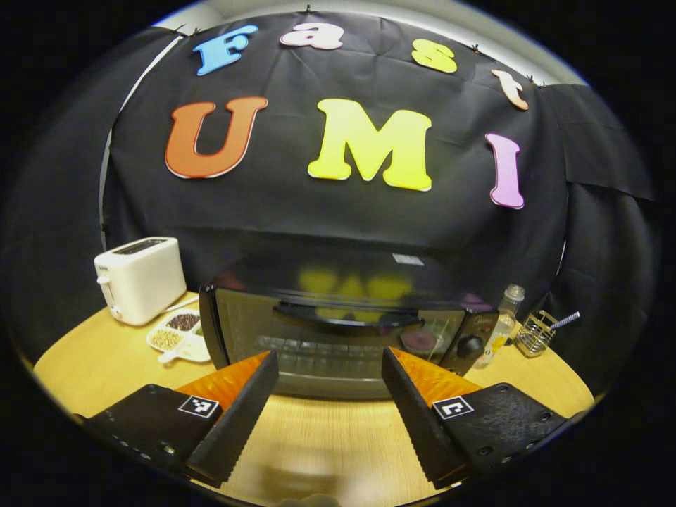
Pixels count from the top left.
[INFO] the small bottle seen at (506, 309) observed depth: 0.291 m
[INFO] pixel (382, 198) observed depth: 0.557 m
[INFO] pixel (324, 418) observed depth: 0.222 m
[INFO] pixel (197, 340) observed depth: 0.308 m
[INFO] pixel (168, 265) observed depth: 0.400 m
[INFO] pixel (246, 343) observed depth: 0.219 m
